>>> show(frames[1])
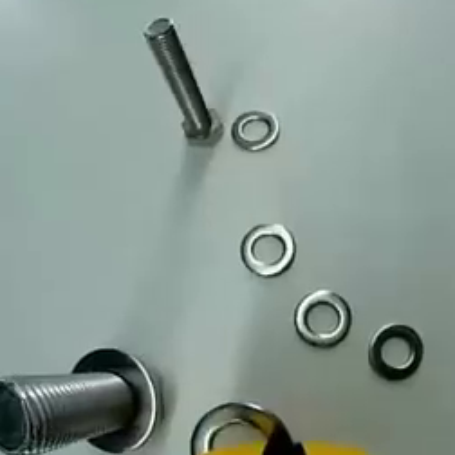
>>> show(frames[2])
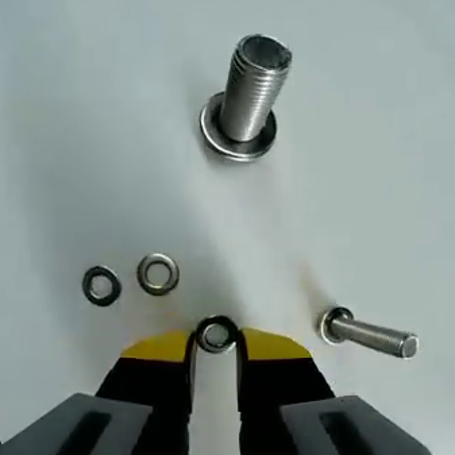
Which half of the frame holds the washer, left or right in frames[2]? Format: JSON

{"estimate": "left"}

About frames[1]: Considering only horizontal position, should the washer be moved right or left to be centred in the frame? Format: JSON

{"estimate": "left"}

